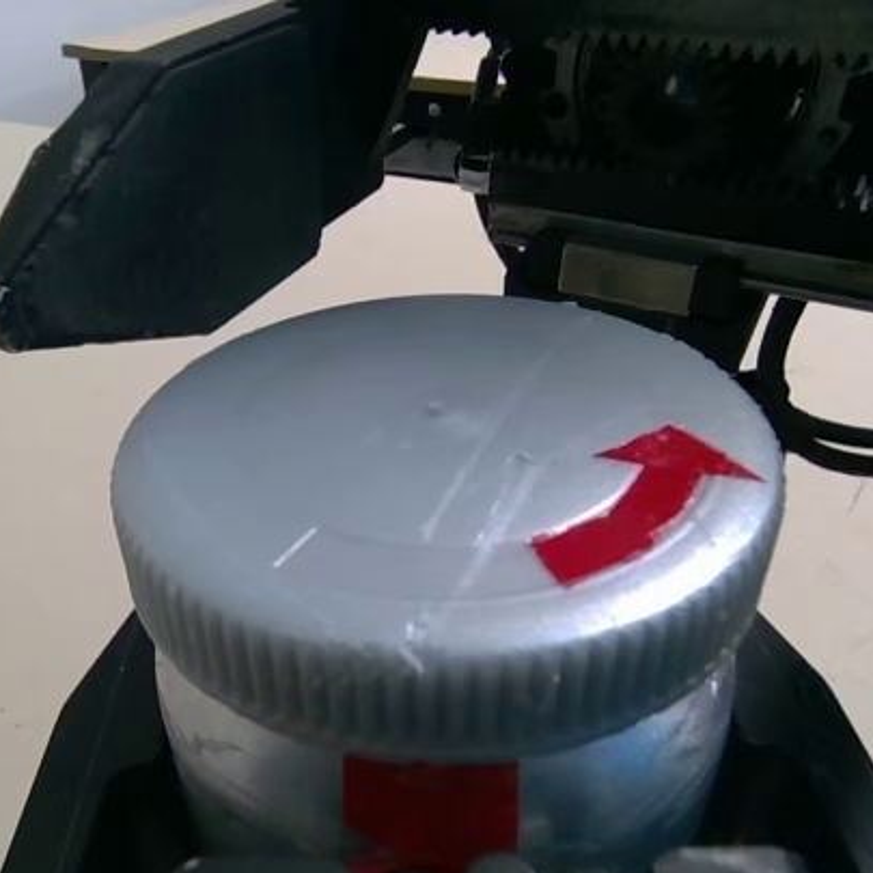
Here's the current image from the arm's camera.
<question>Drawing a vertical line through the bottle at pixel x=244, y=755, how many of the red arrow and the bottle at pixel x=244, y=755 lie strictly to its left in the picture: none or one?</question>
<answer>None.</answer>
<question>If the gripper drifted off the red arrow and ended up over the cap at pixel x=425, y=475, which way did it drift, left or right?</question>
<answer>Left.</answer>
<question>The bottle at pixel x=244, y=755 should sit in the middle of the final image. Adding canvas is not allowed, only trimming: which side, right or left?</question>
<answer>Right.</answer>
